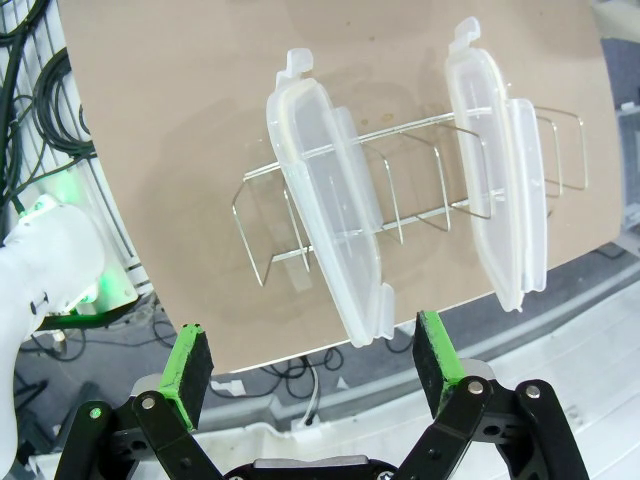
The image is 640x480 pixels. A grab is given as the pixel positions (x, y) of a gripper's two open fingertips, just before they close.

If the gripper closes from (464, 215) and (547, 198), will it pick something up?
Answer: Yes

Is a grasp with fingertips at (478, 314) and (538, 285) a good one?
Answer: No

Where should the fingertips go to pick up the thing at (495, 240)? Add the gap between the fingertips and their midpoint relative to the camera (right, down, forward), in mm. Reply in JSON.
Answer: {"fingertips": [[451, 129], [549, 200]], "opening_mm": 89, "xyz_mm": [115, -50, 201]}

